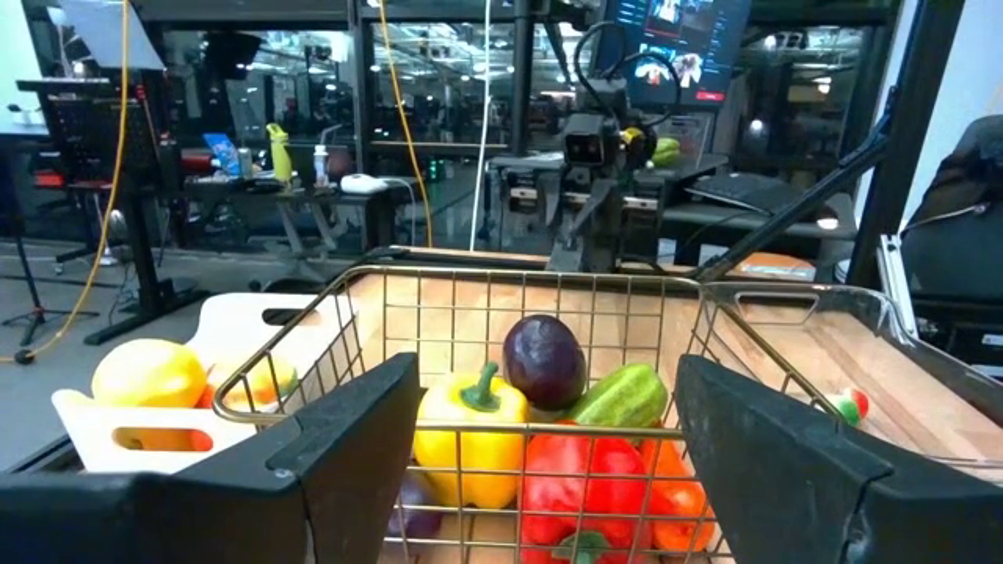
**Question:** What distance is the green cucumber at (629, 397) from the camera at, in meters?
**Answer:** The camera is 0.360 m from the green cucumber at (629, 397).

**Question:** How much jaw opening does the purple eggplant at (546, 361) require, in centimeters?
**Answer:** Maybe 6.7 cm.

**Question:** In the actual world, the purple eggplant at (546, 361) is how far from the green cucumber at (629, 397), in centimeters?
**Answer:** About 7.0 cm, straight-line.

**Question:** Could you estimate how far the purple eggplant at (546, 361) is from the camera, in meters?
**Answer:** Close to 0.339 m.

